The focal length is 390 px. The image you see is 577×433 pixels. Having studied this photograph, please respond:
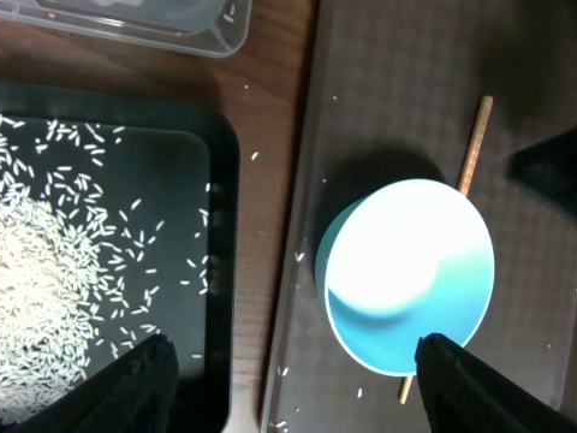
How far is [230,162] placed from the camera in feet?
0.706

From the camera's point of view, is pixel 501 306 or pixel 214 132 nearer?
pixel 214 132

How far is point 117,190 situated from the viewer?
22.1cm

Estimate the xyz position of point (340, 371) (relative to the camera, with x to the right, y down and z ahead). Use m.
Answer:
(0.037, 0.109, 0.275)

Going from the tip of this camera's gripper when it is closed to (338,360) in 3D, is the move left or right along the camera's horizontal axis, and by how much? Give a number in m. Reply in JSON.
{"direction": "right", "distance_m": 0.035}

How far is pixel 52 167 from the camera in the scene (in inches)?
8.29

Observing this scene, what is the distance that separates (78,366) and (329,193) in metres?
0.183

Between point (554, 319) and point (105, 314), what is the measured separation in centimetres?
36.1

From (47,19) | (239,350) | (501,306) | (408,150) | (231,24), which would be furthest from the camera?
(501,306)

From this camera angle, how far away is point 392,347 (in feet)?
0.858

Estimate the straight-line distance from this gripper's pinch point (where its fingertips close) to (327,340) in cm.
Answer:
18.5

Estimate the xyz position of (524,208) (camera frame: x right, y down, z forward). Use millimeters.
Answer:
(196, -6, 319)

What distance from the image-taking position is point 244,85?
242 mm

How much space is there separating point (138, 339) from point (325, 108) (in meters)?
0.185

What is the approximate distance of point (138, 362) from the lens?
0.081m

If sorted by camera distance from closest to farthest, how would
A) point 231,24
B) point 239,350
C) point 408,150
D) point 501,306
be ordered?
point 231,24 < point 239,350 < point 408,150 < point 501,306

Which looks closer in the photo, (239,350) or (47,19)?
(47,19)

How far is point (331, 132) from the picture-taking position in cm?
26.0

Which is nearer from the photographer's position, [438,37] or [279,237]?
[279,237]

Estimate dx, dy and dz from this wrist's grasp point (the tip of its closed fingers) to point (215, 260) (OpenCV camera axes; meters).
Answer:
(-0.044, -0.007, 0.143)

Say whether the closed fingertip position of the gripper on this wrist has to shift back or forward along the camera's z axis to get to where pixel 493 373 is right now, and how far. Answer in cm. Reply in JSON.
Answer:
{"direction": "back", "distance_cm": 2.3}

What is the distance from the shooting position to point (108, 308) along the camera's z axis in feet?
0.735

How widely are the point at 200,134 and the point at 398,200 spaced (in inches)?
5.28

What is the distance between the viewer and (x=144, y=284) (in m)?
0.230

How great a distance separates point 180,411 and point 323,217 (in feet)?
0.497

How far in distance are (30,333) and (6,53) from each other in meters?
0.148

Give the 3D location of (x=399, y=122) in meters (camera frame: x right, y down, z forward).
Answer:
(0.079, -0.067, 0.277)
